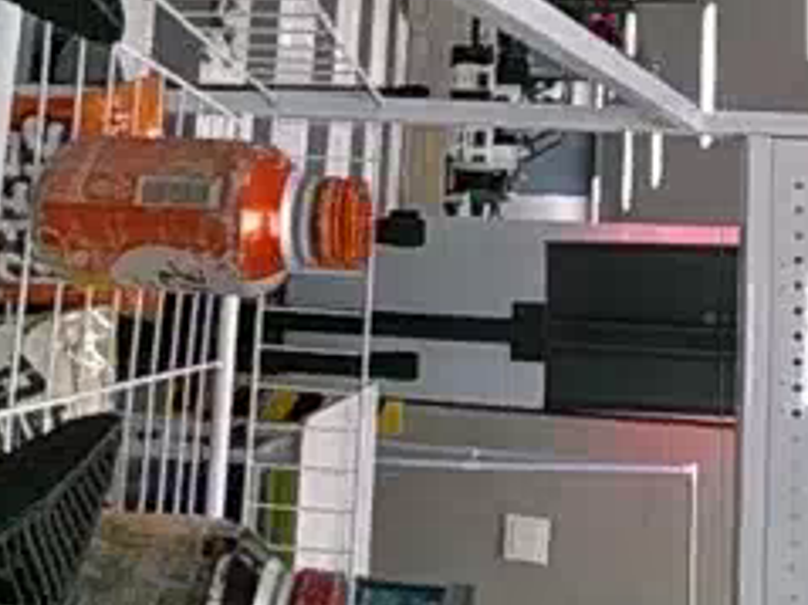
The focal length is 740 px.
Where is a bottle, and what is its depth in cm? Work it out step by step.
Position in the image: (167, 214)
Edges: (35, 204), (368, 227)
Size in the image = sqrt((368 - 35)^2 + (227 - 204)^2) = 334 px
Real size ≈ 13.3 cm
Depth = focal length * real size / size in the image = 740 * 13.3 / 334 = 29.5 cm
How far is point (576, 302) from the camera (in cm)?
142.2
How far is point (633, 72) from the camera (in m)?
0.40
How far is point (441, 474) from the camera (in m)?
2.07
